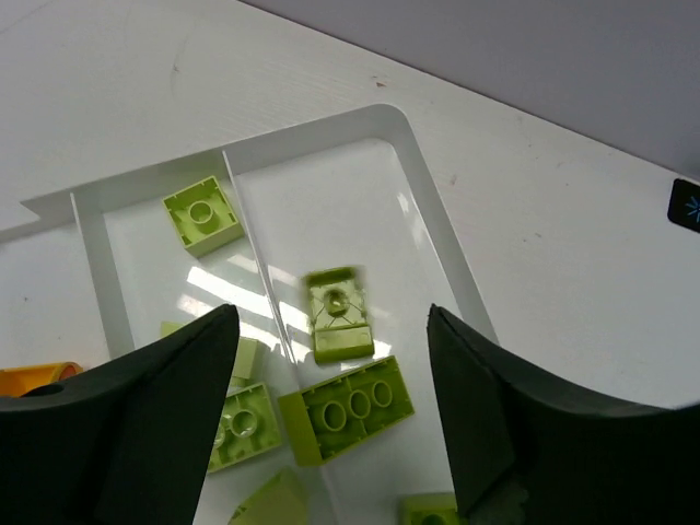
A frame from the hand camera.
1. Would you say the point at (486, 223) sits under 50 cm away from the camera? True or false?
True
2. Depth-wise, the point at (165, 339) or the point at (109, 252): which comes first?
The point at (165, 339)
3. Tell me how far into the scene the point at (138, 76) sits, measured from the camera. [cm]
27.2 cm
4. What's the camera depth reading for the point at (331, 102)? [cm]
27.8 cm
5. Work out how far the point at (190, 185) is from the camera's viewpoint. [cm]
24.7 cm
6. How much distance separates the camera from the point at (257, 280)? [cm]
24.5 cm
